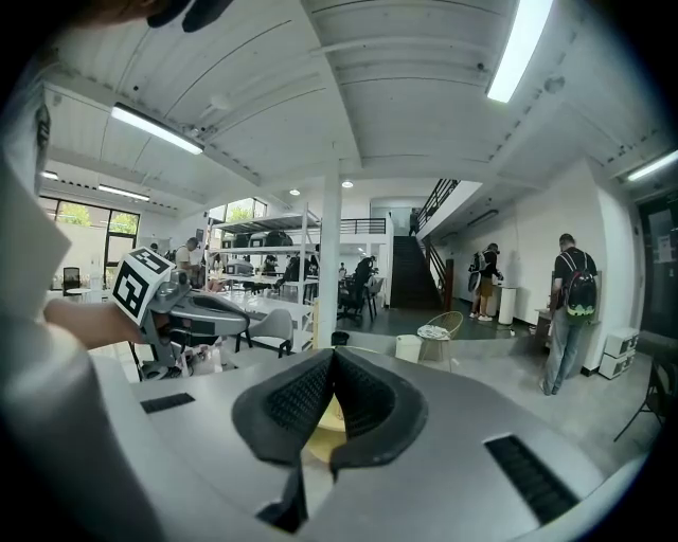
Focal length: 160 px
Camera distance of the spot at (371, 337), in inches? 86.5in
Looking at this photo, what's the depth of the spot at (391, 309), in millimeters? 3620mm
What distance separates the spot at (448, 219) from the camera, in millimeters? 3578mm
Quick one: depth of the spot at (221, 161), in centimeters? 184.3cm
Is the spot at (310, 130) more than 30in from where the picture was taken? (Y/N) Y
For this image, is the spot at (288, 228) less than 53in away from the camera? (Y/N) N
